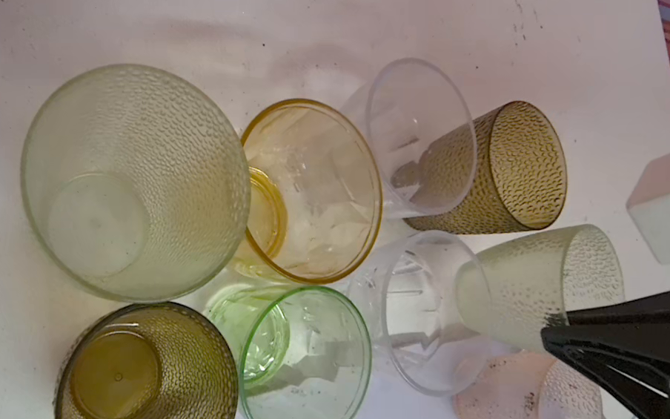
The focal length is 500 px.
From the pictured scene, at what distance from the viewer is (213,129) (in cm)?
19.4

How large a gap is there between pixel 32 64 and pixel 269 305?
174mm

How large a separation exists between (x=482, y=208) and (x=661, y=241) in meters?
0.12

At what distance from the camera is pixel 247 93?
1.066ft

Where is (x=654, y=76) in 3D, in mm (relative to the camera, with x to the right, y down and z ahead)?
(390, -151, 668)

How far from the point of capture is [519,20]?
51.5 cm

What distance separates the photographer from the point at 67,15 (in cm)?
26.7

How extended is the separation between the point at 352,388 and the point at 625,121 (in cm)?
51.0

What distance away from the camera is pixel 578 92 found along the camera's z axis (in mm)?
560

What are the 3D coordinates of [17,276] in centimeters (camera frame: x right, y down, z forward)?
(-15.9, 3.2, 23.2)

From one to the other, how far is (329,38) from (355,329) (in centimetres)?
21.1

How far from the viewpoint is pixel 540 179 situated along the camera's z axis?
13.26 inches

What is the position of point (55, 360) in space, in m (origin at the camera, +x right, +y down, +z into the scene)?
(-0.142, 0.072, 0.236)

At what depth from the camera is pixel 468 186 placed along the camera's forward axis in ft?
0.99

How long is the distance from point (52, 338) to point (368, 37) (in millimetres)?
295

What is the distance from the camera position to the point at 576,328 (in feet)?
0.92

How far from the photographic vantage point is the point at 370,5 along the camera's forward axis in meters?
0.40
